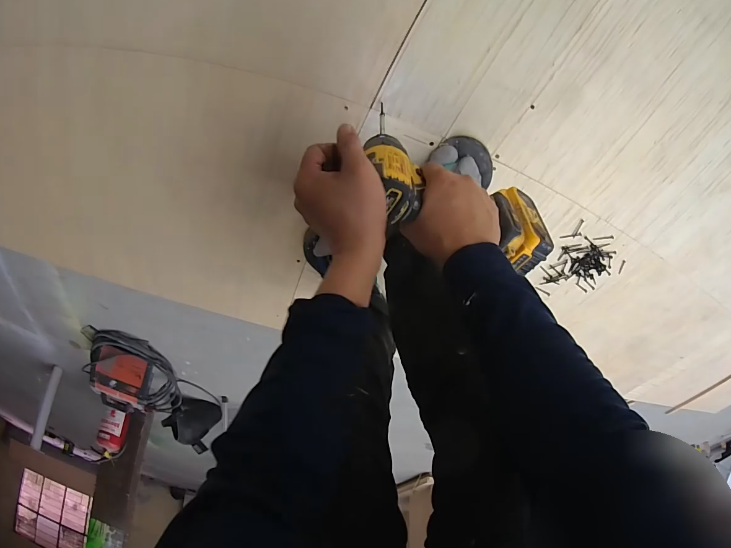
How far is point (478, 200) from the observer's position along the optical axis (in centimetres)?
37.3

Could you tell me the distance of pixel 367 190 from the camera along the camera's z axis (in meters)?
0.327

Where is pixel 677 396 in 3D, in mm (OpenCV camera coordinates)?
(1433, 538, 1261)

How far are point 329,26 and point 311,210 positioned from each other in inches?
11.73

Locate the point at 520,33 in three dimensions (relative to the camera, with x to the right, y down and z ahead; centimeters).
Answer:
(20.5, -34.3, 42.4)

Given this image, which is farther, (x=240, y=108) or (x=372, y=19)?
(x=240, y=108)

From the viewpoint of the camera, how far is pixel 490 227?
0.378 metres

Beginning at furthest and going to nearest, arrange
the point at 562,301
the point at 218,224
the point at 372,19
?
1. the point at 562,301
2. the point at 218,224
3. the point at 372,19

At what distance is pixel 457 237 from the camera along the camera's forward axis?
36.0cm

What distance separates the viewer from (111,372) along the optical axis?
118.6cm

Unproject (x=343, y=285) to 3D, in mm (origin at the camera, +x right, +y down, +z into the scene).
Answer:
(-18, 9, 324)

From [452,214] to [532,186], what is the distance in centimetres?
34.8

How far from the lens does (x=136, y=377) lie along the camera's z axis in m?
1.246

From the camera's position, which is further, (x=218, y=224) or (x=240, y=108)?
(x=218, y=224)

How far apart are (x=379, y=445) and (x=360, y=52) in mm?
530

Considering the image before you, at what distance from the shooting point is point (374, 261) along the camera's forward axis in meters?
0.332

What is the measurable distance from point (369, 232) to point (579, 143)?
454 mm

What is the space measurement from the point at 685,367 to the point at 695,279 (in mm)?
613

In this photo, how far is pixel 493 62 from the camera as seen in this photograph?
0.467 meters

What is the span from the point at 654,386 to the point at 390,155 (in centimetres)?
151.4

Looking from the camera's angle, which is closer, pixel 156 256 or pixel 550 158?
pixel 550 158

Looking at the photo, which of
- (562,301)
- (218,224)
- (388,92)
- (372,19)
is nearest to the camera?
(372,19)

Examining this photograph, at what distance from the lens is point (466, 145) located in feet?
1.846
